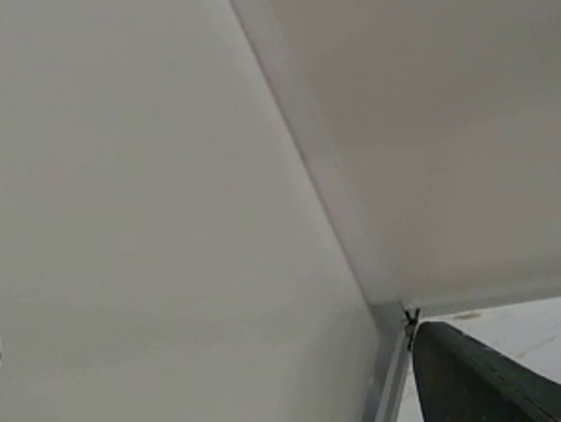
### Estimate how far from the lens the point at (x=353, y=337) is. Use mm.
860mm

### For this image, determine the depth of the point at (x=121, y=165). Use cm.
53.7cm

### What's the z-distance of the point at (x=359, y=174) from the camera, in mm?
823mm

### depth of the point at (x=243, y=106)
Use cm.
73.6cm

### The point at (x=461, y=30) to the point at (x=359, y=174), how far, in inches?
7.7in

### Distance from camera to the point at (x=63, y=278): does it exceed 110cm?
no

